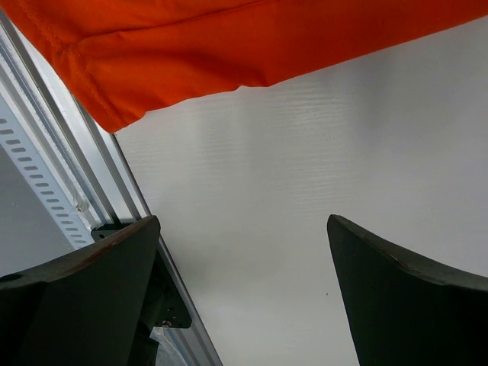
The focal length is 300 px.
Prompt: Is the rail at column 53, row 152 positioned to the left or right of the gripper in this frame?
Response: left

Prompt: The rail at column 53, row 152 — how far ahead of the fingertips along the approach axis (millimeters)? A rough figure will do.
Response: 131

